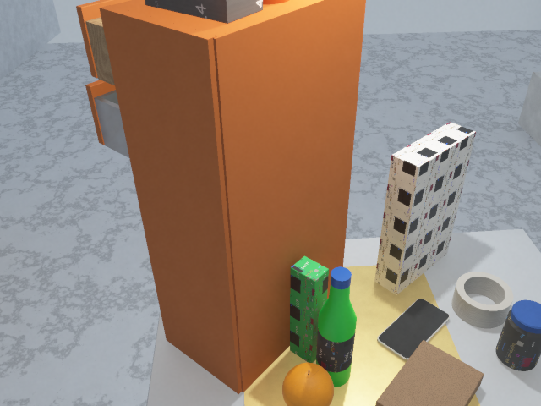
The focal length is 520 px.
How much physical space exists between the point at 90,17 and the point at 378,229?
84.14 inches

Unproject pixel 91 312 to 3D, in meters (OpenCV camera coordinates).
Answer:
(-0.755, 0.463, 2.229)

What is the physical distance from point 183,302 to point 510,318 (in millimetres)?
544

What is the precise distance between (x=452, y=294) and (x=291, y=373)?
41.2cm

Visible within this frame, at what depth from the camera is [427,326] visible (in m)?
0.96

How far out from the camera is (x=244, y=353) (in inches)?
32.36

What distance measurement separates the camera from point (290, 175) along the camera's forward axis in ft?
2.40

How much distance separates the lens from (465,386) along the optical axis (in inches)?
32.70

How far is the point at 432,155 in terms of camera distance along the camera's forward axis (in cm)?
89.5

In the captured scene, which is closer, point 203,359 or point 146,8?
point 146,8

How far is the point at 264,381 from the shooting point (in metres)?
0.88

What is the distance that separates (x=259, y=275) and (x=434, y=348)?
14.06 inches

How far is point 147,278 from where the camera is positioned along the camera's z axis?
7.838ft

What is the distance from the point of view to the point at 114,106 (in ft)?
2.46

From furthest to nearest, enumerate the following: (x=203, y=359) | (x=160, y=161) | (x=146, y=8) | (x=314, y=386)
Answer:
(x=203, y=359) → (x=314, y=386) → (x=160, y=161) → (x=146, y=8)

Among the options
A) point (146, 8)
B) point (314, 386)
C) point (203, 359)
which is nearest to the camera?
point (146, 8)

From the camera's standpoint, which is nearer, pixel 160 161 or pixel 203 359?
pixel 160 161

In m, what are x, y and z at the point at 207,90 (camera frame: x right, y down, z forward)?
(-0.067, -0.120, 0.558)

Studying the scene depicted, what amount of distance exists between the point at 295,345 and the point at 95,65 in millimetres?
557

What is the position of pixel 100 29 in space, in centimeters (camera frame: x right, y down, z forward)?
(-22.0, -22.5, 68.2)

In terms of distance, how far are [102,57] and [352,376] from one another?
63.9 centimetres

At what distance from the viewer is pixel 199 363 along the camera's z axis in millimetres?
911
